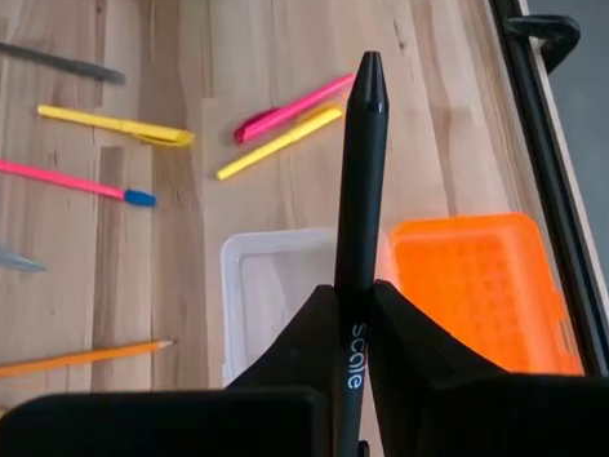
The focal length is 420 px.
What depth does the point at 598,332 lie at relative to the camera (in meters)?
0.355

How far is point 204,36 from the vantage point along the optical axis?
404mm

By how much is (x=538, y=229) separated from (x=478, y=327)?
0.381 feet

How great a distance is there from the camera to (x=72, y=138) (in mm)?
361

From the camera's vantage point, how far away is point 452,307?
35.7cm

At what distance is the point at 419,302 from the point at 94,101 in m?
0.337

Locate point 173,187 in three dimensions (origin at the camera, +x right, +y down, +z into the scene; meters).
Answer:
(-0.113, -0.035, 0.360)

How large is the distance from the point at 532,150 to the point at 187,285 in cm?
35.3

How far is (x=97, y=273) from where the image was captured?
335mm

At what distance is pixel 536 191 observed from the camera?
15.80 inches

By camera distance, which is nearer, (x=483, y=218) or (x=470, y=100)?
(x=483, y=218)

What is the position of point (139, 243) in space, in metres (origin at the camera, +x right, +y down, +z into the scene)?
(-0.136, 0.012, 0.345)

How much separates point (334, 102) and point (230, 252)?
0.576 ft

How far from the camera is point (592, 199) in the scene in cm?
146.1

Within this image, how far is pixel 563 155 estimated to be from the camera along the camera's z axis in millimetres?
404

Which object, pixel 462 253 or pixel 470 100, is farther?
pixel 470 100

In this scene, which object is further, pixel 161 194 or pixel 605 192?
pixel 605 192
